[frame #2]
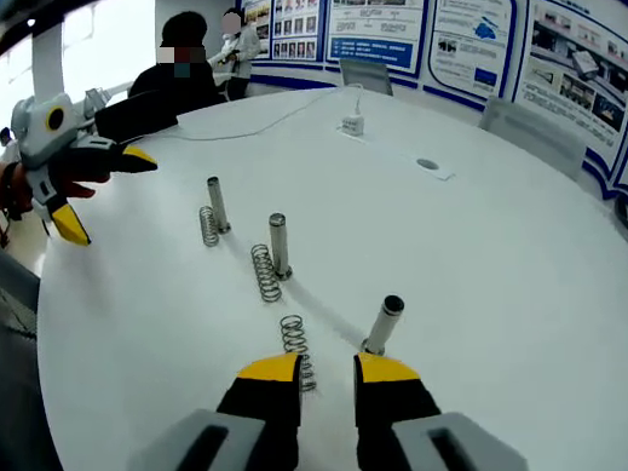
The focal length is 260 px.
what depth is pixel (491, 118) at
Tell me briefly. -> Looks like 68 cm.
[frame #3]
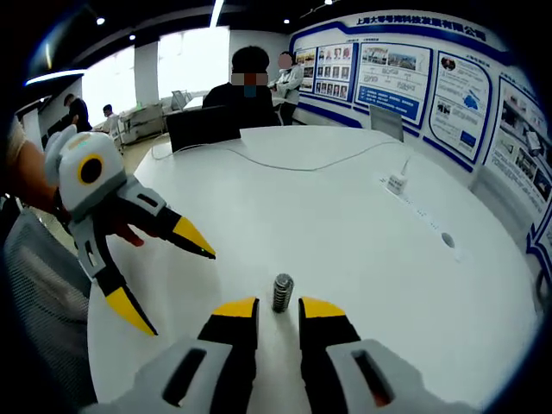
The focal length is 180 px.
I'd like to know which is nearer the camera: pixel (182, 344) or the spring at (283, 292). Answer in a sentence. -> The nearer one is pixel (182, 344).
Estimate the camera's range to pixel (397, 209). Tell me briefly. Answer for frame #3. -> Somewhere near 30 cm.
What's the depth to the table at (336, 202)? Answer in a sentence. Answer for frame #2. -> The camera is 29 cm from the table at (336, 202).
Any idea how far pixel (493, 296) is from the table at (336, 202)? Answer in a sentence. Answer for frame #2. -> I'd say 20 cm.
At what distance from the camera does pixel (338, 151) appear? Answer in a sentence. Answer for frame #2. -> Pixel (338, 151) sits about 41 cm away.
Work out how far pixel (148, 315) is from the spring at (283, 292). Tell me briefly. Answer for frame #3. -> Around 15 cm.
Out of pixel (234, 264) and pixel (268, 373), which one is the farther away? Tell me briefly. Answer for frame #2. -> Pixel (234, 264), I'd say.
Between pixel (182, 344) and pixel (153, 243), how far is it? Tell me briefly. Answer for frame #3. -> Somewhere around 21 cm.
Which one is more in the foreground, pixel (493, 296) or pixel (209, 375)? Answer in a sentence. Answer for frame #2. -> Pixel (209, 375) is closer.
